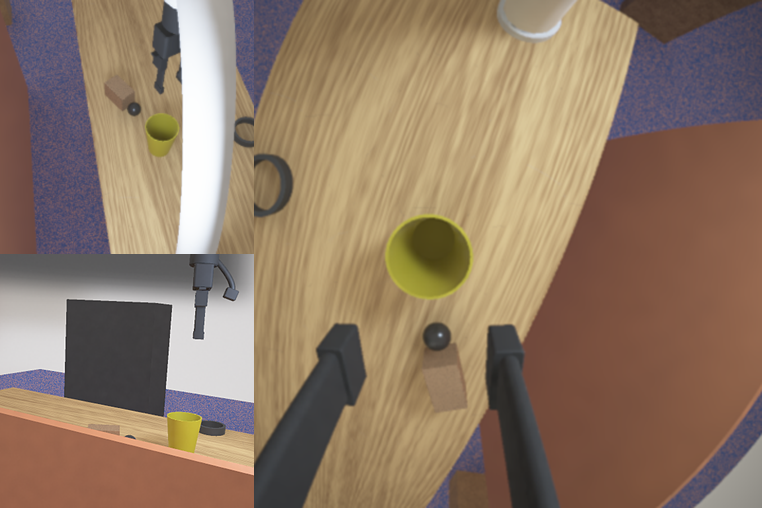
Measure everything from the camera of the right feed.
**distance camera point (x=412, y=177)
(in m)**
0.378 metres

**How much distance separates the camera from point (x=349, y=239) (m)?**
0.379 metres

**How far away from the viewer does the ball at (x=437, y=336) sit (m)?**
0.395 metres

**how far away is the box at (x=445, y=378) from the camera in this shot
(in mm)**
390 millimetres

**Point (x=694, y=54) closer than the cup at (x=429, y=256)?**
no

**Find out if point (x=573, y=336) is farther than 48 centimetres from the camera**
yes

